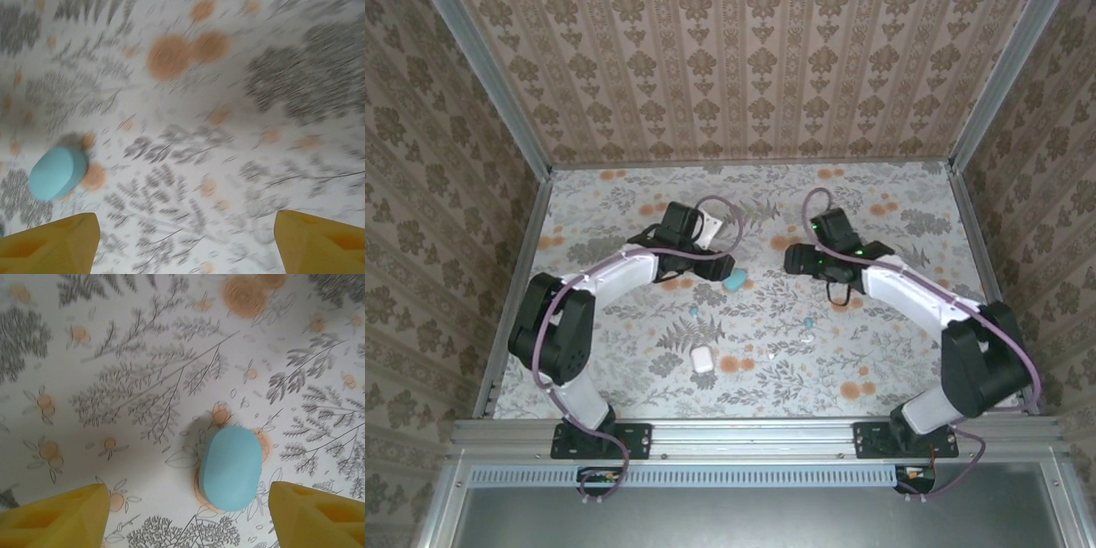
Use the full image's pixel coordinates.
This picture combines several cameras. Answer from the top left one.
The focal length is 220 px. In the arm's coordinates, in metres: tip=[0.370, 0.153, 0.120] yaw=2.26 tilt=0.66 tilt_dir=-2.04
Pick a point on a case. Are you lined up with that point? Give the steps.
Case: at (58, 173)
Going straight down, the gripper lands at: (220, 195)
Offset right in the picture ≈ -0.150 m
Offset up in the picture ≈ 0.021 m
Picture right, in the arm's axes = (cos(yaw), sin(yaw)) = (cos(2.26), sin(2.26)) = (-0.636, 0.772)
Picture up, in the arm's axes = (-sin(yaw), cos(yaw)) = (-0.772, -0.636)
Move = offset right × picture right + offset up × picture up = -0.150 × (-0.636, 0.772) + 0.021 × (-0.772, -0.636) = (0.079, -0.129) m
New position = tip + move = (0.370, 0.153) + (0.079, -0.129) = (0.449, 0.024) m
Distance to move = √(0.079² + (-0.129)²) = 0.151 m
Lined up (within 0.02 m)? 0.151 ≥ 0.02, so no
